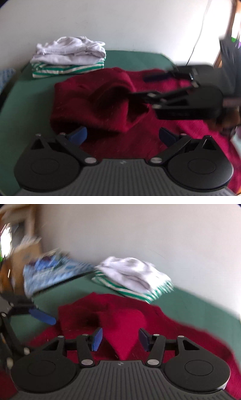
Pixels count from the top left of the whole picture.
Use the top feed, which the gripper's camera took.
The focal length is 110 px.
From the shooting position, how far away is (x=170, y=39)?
676 mm

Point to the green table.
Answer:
[22,105]

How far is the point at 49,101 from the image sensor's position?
0.778ft

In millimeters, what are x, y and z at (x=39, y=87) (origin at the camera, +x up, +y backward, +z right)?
(39, -265, -252)

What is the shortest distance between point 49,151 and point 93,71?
11.85 inches

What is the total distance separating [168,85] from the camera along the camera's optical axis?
38.4 centimetres

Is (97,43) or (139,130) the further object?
(97,43)

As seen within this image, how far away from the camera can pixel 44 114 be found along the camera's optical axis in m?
0.209

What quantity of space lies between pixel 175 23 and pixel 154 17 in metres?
0.187

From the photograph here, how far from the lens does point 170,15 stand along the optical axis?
53.4cm

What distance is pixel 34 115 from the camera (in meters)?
0.198

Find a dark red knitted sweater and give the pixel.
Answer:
[105, 98]

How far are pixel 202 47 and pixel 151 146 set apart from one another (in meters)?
1.141

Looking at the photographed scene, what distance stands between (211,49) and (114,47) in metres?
1.100

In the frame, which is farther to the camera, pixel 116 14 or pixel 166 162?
pixel 116 14

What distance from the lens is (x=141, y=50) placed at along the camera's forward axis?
2.209 ft

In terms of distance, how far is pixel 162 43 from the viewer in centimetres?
68.1

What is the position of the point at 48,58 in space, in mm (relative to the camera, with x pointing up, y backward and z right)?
(139, -286, -244)

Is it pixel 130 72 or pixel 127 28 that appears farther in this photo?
pixel 127 28
